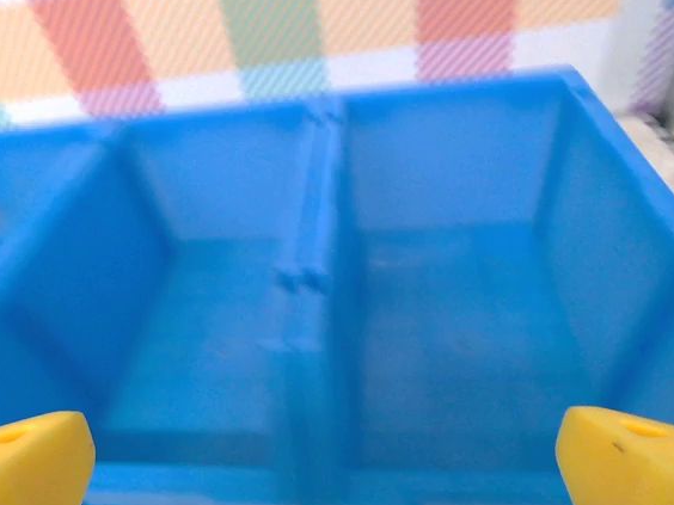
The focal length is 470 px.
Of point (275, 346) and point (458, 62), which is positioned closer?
point (275, 346)

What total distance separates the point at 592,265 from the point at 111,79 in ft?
1.500

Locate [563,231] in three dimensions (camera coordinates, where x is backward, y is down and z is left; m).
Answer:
(-0.293, -0.013, -0.138)

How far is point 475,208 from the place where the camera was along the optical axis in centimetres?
35.3

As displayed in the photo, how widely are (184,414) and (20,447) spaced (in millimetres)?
214

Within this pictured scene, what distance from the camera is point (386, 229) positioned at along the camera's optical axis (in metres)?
0.367

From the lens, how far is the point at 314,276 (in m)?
0.189

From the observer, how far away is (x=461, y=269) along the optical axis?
329mm

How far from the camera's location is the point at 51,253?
24.2 centimetres

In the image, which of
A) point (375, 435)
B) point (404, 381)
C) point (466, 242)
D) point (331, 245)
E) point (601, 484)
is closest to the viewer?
point (601, 484)

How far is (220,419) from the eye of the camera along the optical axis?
0.877 ft

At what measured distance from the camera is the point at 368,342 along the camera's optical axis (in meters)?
0.294

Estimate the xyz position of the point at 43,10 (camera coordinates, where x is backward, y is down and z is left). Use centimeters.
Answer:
(-42.0, -22.4, 27.1)

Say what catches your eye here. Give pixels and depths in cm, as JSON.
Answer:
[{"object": "bright blue three-compartment plastic bin", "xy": [316, 268], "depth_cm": 19.1}]

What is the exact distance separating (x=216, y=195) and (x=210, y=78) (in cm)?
17.5

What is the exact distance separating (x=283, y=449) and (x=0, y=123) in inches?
20.46

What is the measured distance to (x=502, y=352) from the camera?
27.8 cm

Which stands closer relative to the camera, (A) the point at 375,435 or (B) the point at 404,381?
(A) the point at 375,435
